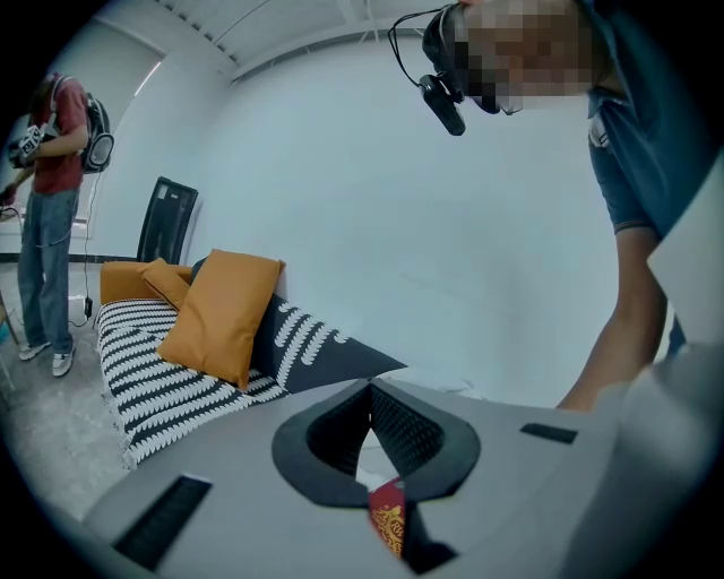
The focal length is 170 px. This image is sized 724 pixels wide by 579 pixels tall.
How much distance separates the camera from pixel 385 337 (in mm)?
583

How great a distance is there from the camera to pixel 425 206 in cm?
53.0

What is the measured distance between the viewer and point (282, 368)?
1.920ft

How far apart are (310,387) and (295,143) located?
3.904 feet

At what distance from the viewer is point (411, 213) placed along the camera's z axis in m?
0.550

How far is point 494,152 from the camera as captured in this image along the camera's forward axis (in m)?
0.416

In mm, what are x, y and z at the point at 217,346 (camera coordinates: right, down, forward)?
(-459, 180, 428)

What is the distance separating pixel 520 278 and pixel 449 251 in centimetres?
24.6

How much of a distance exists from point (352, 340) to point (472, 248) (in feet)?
1.669

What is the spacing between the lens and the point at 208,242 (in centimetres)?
94.4

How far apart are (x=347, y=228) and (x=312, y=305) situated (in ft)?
1.099

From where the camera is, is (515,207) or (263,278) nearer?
(515,207)

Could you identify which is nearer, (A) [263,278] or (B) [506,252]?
(B) [506,252]

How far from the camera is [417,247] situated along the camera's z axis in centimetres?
54.6

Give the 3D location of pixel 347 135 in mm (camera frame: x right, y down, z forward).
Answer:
(-72, -719, 630)

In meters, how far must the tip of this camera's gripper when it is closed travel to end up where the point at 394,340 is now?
0.489

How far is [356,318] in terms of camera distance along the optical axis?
61.6 cm

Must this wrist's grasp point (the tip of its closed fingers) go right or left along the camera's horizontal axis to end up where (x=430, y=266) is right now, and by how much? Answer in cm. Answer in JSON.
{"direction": "right", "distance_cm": 21.1}

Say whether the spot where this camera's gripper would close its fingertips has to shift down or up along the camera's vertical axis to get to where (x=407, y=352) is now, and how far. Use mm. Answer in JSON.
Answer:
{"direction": "down", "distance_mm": 162}

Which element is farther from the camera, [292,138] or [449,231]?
[292,138]

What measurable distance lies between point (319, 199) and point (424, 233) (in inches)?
18.13

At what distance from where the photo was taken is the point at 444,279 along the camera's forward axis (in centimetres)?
51.8

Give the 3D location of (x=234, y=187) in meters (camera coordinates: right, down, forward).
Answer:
(-0.852, -0.682, 0.872)

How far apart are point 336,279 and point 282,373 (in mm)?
423

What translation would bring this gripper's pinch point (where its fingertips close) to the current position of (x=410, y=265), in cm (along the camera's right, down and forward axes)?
(14.8, -13.6, 44.7)
